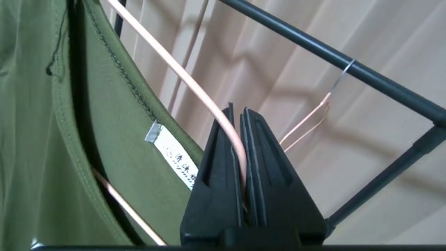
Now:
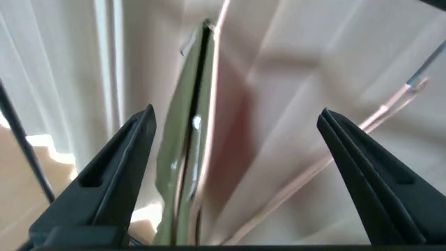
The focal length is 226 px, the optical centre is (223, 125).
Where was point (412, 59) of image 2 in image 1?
[356, 94]
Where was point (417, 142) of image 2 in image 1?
[364, 148]
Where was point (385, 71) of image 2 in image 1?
[342, 100]
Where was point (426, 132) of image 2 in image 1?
[369, 141]
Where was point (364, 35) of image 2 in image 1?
[330, 78]
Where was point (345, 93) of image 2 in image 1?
[321, 111]
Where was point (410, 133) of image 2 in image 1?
[360, 141]
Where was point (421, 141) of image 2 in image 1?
[367, 147]
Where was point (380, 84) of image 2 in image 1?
[340, 107]
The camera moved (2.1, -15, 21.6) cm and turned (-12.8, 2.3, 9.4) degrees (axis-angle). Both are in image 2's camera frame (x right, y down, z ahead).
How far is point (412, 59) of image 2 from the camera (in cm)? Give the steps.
Match in image 1: (356, 94)
Lens distortion: small
With the camera's turn undone = (356, 94) rotated by (12.8, -2.3, -9.4) degrees = (341, 19)
Shift in x = 341 − 412 = -71 px
Pixels from centre = 341 − 223 = 118 px
Depth = (focal length × move right − pixels from centre × move ahead) ÷ shift = (226 × 2.1 − 118 × 21.6) ÷ (-71) = (474.6 − 2548.8) ÷ (-71) = -2074.2 ÷ (-71) = 29.2 cm
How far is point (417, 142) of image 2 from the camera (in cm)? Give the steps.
Match in image 1: (364, 148)
Lens distortion: small
With the camera's turn undone = (364, 148) rotated by (12.8, -2.3, -9.4) degrees = (351, 75)
Shift in y = 75 − 142 = -67 px
Pixels from centre = 75 − 125 = -50 px
Depth = (focal length × move down − pixels from centre × move ahead) ÷ shift = (226 × (-15) − (-50) × 21.6) ÷ (-67) = (-3390 − (-1080)) ÷ (-67) = -2310 ÷ (-67) = 34.5 cm
